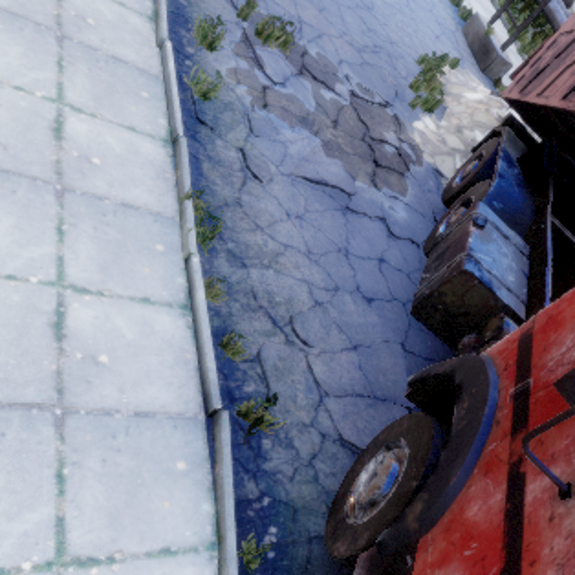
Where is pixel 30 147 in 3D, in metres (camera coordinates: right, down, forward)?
(-2.00, -1.10, 5.41)

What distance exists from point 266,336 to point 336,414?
3.19 feet

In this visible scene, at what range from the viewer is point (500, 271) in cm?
552

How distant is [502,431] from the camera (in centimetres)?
310

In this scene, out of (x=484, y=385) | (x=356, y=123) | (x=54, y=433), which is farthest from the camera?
(x=356, y=123)

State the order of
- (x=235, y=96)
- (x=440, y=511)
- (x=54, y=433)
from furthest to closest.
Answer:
(x=235, y=96) > (x=54, y=433) > (x=440, y=511)

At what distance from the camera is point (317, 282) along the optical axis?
6.36 metres

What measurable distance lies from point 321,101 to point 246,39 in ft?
4.06

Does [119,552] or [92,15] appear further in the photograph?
[92,15]

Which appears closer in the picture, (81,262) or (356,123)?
(81,262)

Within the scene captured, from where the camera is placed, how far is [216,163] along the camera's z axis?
260 inches

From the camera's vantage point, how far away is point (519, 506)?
2.55 meters

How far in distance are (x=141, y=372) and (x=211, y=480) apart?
96 cm

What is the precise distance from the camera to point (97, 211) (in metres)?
5.37

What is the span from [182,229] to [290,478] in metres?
2.47

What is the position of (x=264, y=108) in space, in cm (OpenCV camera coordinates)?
(-20, -220, 777)

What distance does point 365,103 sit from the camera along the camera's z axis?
31.4 feet

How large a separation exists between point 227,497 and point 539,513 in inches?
95.4

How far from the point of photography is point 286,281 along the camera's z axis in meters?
6.11

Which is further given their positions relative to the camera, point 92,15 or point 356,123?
point 356,123

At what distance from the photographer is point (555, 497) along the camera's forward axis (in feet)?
7.80

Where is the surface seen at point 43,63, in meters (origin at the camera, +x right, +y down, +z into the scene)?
(-2.11, -1.99, 6.09)

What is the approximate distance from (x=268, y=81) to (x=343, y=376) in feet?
14.5
